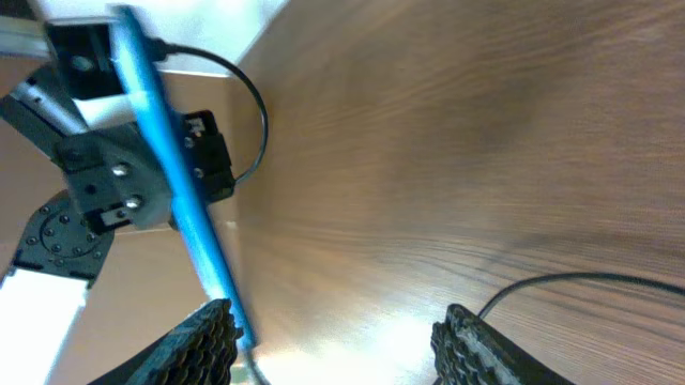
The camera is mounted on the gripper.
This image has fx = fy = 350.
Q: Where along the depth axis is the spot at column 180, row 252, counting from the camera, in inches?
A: The z-distance from the camera to the spot at column 180, row 252 is 37.2 in.
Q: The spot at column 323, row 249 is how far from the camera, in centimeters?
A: In camera coordinates, the spot at column 323, row 249 has a depth of 59.8 cm.
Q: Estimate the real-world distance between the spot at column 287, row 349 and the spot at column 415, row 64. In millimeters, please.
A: The spot at column 287, row 349 and the spot at column 415, row 64 are 668 mm apart.
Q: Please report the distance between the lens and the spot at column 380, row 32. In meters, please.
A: The spot at column 380, row 32 lies at roughly 0.436 m from the camera.
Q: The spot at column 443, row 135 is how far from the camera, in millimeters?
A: The z-distance from the camera to the spot at column 443, row 135 is 351 mm.
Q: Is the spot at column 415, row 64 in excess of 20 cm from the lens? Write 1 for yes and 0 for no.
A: 1
